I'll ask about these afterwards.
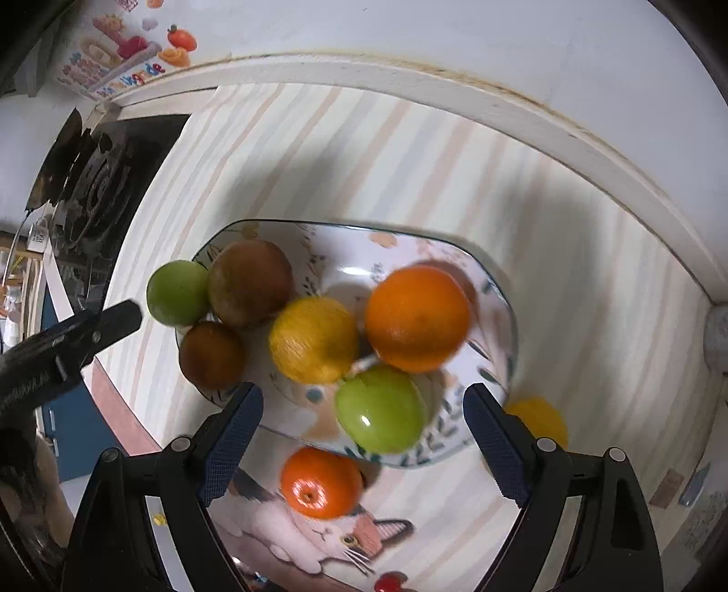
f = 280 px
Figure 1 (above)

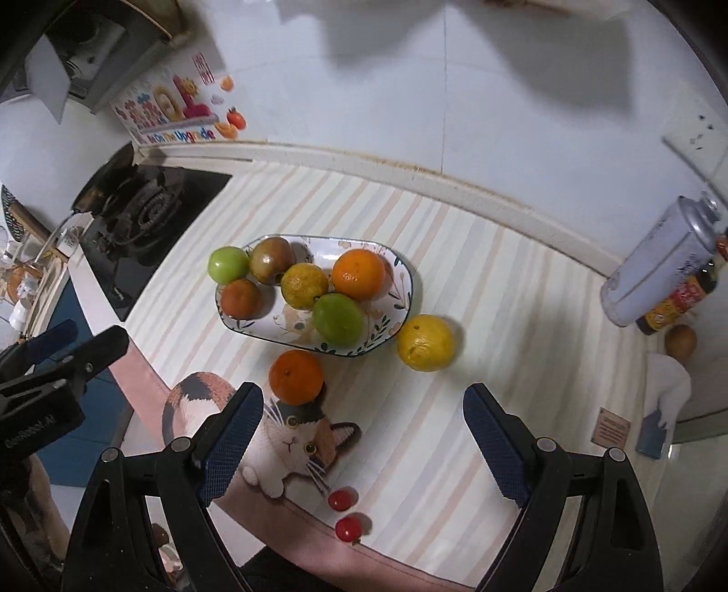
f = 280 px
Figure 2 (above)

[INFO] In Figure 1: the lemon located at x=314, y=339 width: 5.6 cm.
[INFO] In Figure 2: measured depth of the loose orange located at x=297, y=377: 29.0 cm.
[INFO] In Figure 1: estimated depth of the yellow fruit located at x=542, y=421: 13.5 cm.
